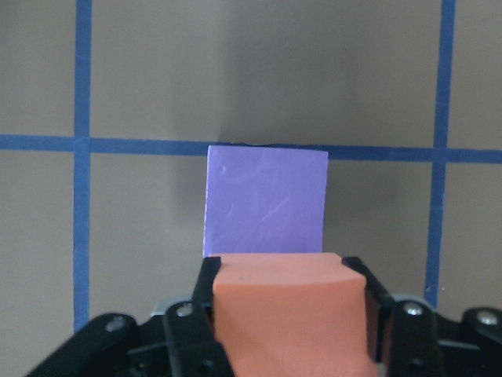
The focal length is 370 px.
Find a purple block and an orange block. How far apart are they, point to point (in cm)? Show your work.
Purple block: at (267, 200), depth ≈ 18.7 cm
Orange block: at (291, 314), depth ≈ 12.1 cm
Gap in the image plane ≈ 3.6 cm
Depth gap = 18.7 − 12.1 = 6.6 cm
Straight-line distance = √(gap in the image plane² + depth gap²) = √(3.6² + 6.6²) = 7.5 cm
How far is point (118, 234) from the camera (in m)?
0.24
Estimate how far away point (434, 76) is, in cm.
25.0
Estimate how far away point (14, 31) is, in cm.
23.3
